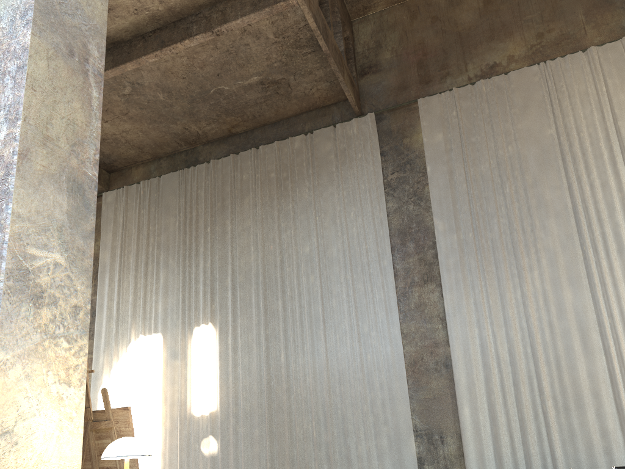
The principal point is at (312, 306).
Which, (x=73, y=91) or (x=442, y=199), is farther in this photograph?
(x=442, y=199)

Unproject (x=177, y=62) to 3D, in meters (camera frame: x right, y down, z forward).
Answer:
(-2.80, -5.09, 11.17)

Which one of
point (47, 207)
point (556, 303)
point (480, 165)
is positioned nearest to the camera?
point (47, 207)

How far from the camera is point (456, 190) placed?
10952 millimetres

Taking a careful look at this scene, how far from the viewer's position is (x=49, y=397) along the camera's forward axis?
2.86m

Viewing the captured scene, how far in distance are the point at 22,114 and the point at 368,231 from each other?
8.83 meters

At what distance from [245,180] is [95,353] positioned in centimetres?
565

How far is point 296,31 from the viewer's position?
10587mm

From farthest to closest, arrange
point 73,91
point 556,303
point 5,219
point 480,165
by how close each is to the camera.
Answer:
point 480,165 > point 556,303 > point 73,91 > point 5,219

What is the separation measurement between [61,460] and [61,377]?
1.45ft

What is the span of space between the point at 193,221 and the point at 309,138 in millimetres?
3468

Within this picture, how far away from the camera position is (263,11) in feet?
30.9

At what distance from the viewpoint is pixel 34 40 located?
126 inches

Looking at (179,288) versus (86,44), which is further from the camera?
(179,288)

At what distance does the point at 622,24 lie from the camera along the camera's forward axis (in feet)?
35.0

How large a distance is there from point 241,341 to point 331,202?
3660mm

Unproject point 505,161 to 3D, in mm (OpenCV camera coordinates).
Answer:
(3819, -2885, 10637)

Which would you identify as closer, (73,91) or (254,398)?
(73,91)

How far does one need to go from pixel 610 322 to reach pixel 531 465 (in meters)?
2.81

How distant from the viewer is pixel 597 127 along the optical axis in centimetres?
1015

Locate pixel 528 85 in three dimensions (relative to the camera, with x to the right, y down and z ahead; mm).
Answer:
(4389, -4487, 10882)

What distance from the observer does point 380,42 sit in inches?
500

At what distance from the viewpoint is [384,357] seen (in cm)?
1058
